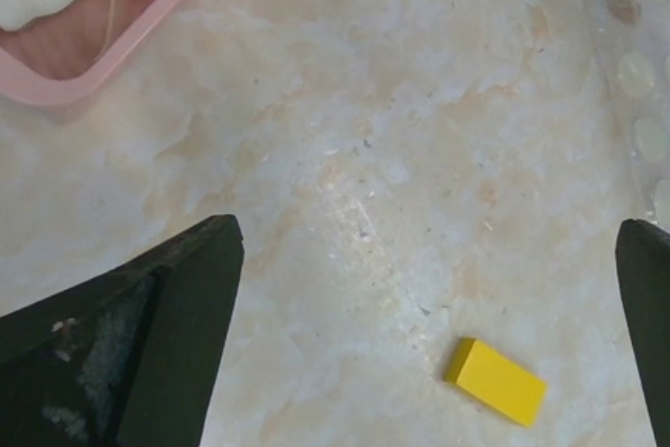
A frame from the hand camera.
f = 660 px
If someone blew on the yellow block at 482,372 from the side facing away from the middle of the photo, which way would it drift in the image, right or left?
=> left
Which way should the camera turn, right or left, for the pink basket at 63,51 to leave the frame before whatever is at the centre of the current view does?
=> right
